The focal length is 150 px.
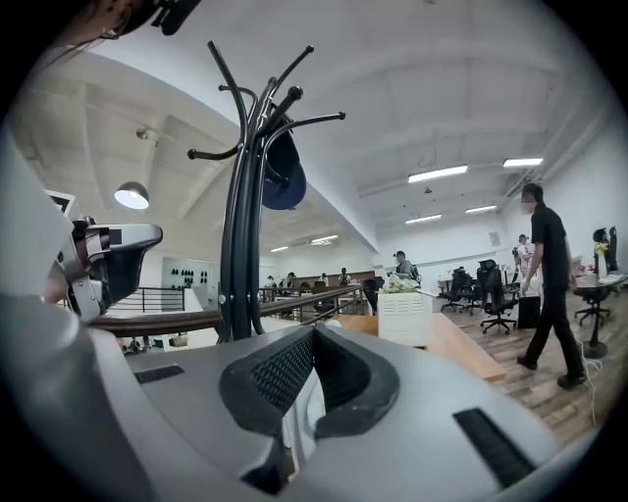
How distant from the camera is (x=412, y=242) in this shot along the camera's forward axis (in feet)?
16.297

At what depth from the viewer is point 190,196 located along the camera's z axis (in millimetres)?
3368

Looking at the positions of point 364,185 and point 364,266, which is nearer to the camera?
point 364,185

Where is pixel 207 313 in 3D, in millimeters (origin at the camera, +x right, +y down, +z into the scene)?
(-496, 284, 573)

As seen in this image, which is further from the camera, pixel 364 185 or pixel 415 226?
pixel 415 226

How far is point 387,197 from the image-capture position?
3.878 metres

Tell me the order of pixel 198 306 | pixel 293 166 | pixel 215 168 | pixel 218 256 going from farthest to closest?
pixel 218 256 → pixel 198 306 → pixel 215 168 → pixel 293 166

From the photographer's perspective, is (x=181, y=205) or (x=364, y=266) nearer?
(x=181, y=205)

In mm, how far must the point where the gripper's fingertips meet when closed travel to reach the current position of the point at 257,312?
107

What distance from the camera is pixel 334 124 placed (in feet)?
6.623

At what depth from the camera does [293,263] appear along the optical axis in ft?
19.737

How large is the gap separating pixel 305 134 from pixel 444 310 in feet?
17.222

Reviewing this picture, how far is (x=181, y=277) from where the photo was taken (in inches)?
196.26

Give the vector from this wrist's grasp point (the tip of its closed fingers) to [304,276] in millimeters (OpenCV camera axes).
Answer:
(-376, 889, 5688)

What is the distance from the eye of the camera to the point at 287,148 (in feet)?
1.118

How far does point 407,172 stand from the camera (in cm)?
300.9

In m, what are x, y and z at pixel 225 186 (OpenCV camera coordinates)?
(-2.297, -1.691, 3.306)

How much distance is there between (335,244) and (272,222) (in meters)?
2.629

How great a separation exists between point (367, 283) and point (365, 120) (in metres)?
2.785

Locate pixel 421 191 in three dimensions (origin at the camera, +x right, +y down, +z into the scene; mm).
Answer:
(3057, -1734, 3524)

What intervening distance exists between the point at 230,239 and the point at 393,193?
4.511 meters

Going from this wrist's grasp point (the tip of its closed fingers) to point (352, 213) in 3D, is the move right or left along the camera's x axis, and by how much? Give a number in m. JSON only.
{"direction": "right", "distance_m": 0.782}

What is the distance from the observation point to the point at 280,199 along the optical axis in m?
0.340

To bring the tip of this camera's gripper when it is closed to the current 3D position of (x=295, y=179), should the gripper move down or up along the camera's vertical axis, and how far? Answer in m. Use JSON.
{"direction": "up", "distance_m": 0.236}

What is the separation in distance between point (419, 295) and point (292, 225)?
5344 millimetres

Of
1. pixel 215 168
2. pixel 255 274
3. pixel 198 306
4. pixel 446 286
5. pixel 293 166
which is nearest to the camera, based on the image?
pixel 255 274

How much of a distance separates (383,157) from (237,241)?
3.560 m
